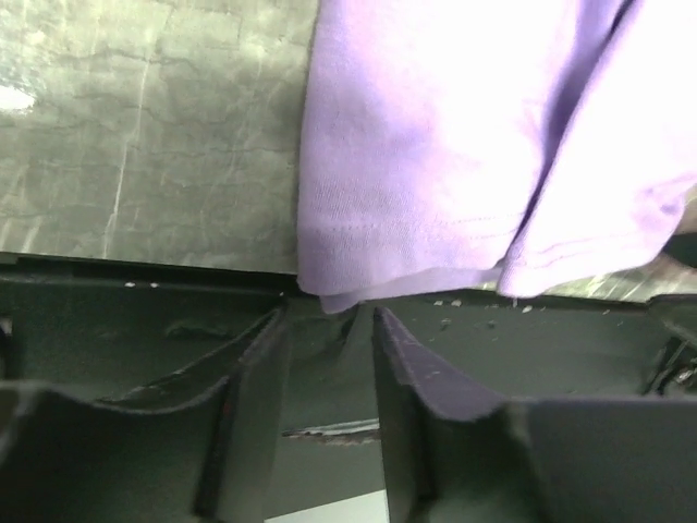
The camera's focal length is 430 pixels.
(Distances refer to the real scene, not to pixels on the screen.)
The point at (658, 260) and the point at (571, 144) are 168 millimetres apart.
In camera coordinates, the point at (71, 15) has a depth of 90 millimetres.
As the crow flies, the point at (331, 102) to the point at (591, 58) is 101 millimetres.
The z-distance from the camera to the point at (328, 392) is 176 millimetres.
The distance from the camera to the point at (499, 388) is 241 millimetres.
